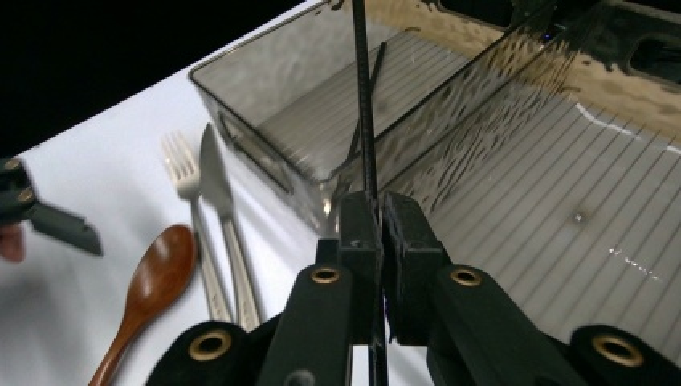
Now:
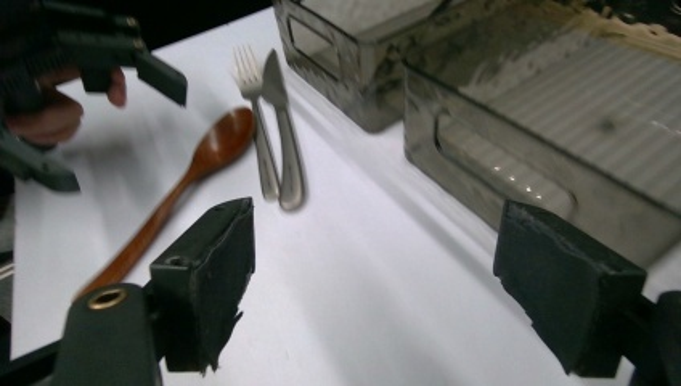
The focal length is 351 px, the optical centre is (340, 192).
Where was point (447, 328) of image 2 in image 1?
out of view
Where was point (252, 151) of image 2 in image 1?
[198, 281]
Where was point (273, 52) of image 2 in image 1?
[208, 127]
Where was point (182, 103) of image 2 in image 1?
[98, 253]
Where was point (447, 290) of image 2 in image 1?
out of view
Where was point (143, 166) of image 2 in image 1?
[65, 313]
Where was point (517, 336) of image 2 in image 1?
out of view
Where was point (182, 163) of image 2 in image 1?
[113, 304]
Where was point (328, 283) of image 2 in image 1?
out of view
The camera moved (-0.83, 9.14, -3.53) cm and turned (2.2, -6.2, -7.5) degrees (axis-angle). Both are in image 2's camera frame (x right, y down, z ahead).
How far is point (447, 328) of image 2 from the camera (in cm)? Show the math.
Match in image 1: out of view, so can't triangulate
Depth ~ 17.4 cm
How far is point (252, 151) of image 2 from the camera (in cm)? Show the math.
Match in image 1: (198, 281)
Lens distortion: small
With the camera's turn undone = (198, 281) rotated by (-2.2, 6.2, 7.5) degrees = (229, 275)
Parallax in y = 275 - 151 = 124 px
Pixels from centre = 275 - 192 = 83 px
Depth = (focal length * move down - pixels from centre * move ahead) / parallax = (351 * 9.14 - 83 * (-3.53)) / 124 = (3208.14 - (-292.99)) / 124 = 3501.13 / 124 = 28.2 cm
